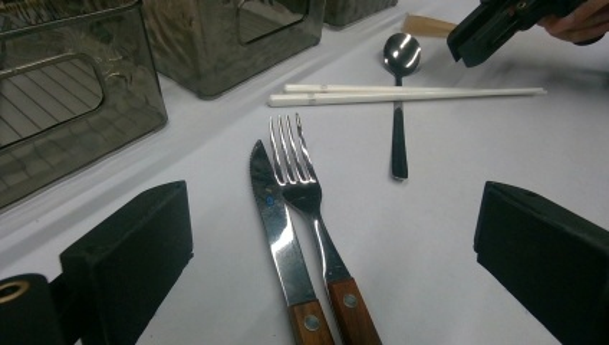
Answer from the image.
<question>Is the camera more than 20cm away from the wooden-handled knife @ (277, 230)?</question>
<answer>no</answer>
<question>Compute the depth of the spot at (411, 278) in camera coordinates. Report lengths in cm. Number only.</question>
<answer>15.3</answer>
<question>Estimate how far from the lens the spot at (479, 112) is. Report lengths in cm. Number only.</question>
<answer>25.9</answer>
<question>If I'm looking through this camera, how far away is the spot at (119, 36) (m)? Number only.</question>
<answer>0.155</answer>
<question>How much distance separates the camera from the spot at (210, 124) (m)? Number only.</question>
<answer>0.215</answer>
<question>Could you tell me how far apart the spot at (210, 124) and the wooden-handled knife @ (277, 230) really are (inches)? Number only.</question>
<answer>3.9</answer>
